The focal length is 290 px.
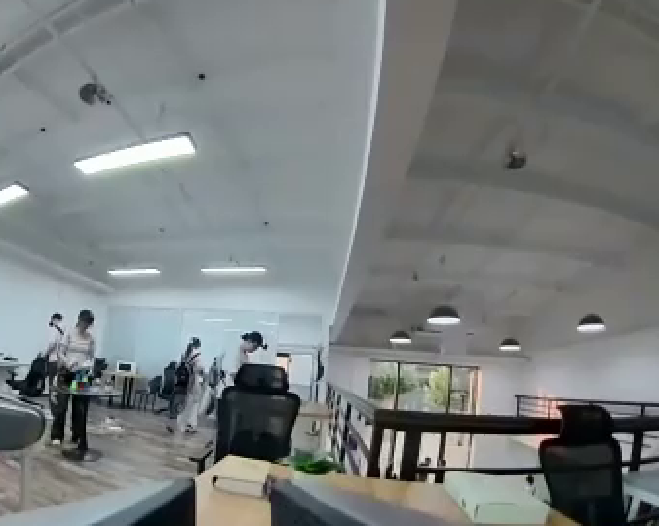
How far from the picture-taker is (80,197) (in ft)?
12.09

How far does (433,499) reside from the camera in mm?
776

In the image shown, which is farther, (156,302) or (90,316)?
(156,302)

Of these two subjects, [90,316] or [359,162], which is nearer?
[90,316]

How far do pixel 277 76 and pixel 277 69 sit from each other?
8.3 centimetres

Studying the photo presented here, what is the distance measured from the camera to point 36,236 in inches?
146.86

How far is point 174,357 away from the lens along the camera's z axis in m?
5.09

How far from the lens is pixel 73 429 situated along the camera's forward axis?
1970mm

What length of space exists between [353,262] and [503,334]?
20.946 feet

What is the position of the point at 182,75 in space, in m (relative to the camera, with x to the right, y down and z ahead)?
(-1.194, -1.808, 2.371)

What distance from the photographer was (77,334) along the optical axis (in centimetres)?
248.3

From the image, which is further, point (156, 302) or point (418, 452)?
point (156, 302)

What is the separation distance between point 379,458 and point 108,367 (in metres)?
6.30

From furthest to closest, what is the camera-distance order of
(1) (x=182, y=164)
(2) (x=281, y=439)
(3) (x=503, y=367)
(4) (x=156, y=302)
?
(3) (x=503, y=367) → (4) (x=156, y=302) → (1) (x=182, y=164) → (2) (x=281, y=439)

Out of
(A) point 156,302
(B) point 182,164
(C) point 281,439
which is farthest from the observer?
(A) point 156,302

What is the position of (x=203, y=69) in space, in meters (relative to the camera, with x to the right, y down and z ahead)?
(-0.984, -1.808, 2.372)

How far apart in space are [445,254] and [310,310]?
2.71m

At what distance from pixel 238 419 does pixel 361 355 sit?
18.343 feet

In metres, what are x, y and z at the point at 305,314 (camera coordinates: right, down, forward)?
(-0.465, 1.024, 5.894)

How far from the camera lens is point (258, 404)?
163.0 cm

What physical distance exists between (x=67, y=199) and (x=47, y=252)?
4.475 ft

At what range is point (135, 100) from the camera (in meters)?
2.48

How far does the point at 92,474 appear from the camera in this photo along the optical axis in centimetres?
149.6
